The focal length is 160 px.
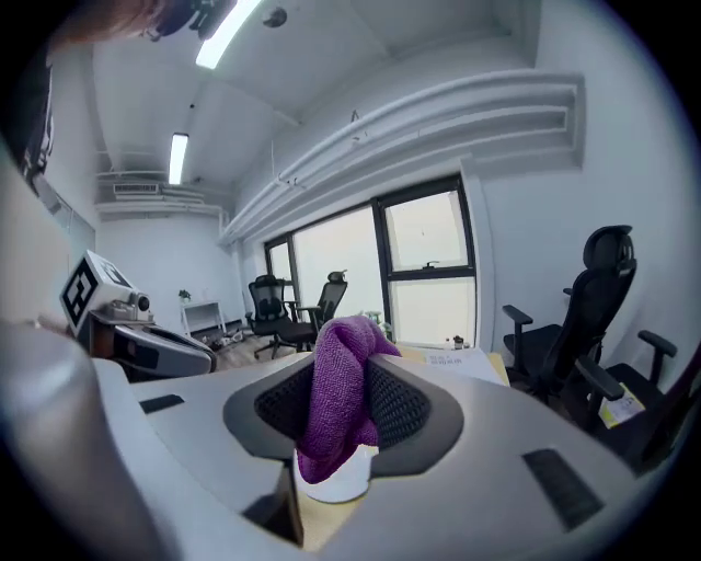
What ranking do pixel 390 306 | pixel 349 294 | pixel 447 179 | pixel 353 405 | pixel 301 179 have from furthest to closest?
1. pixel 349 294
2. pixel 390 306
3. pixel 301 179
4. pixel 447 179
5. pixel 353 405

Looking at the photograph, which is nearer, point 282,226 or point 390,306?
point 390,306

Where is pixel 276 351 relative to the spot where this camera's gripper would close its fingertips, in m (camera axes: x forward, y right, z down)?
(1.986, -0.964, 1.008)

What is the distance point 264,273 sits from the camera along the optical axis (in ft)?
10.756

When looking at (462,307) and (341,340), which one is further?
(462,307)

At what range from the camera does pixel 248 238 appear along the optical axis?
3.250 metres

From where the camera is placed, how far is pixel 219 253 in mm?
3298

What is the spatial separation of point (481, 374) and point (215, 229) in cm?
467.2

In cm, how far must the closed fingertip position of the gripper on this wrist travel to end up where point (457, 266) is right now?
165.9

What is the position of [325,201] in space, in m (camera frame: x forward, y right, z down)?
(1.888, -0.246, -0.890)

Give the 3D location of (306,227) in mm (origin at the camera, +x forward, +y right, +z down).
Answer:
(2565, -645, -766)

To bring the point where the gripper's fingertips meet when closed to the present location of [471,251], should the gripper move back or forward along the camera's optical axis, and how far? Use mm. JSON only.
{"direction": "forward", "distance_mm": 1167}

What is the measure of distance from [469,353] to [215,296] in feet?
14.188

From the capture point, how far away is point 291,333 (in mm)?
1637

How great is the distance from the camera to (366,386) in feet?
0.295

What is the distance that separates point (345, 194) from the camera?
1713 millimetres

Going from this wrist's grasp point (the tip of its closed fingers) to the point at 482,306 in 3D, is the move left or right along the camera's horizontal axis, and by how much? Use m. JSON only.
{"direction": "right", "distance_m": 1.040}

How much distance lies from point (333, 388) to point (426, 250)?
1.738m

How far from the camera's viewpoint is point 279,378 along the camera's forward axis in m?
0.064

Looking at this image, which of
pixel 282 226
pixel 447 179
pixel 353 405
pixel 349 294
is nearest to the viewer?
pixel 353 405

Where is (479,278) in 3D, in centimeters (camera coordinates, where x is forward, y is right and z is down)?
(111.0, 105.3, 3.0)

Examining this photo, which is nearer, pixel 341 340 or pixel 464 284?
pixel 341 340

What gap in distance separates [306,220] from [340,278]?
103.6 centimetres

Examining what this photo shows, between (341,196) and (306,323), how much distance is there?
5.054 feet

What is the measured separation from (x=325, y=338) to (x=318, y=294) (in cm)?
260.0

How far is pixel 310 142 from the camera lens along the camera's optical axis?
5.575 feet

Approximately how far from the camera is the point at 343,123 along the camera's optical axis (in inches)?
55.27
